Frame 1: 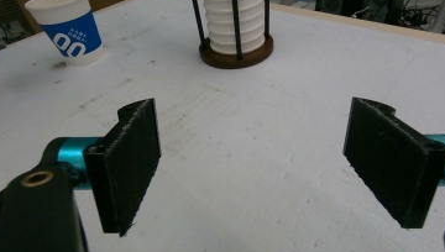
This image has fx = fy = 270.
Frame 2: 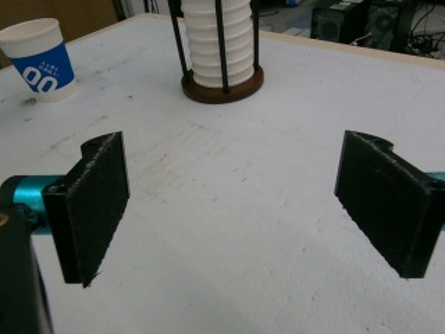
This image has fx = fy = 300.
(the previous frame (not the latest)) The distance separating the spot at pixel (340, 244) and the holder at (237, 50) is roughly twenty-five centimetres.
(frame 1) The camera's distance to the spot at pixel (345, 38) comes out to thirty-eight centimetres.
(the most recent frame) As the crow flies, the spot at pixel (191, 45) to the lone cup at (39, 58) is twenty centimetres.
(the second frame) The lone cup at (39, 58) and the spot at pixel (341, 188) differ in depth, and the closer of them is the spot at pixel (341, 188).
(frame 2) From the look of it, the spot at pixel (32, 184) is eight centimetres from the camera.
